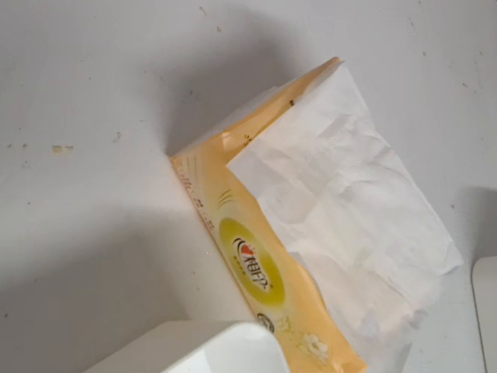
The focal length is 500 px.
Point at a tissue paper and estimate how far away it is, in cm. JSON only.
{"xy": [347, 209], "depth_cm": 24.0}
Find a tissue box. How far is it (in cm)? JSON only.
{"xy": [277, 286], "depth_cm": 23.6}
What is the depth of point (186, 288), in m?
0.25
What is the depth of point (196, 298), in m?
0.25
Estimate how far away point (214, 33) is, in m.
0.30
